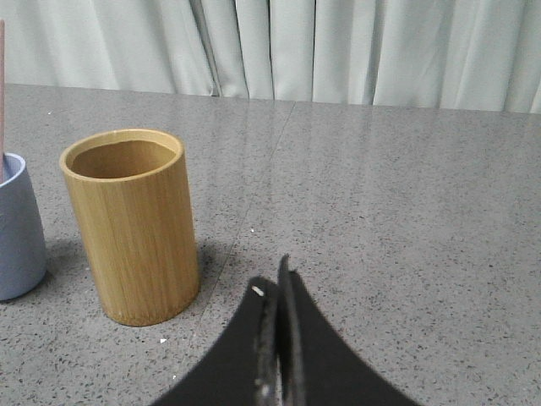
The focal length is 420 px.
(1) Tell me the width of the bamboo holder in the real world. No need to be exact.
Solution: 8 centimeters.
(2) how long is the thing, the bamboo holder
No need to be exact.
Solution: 15 centimeters.
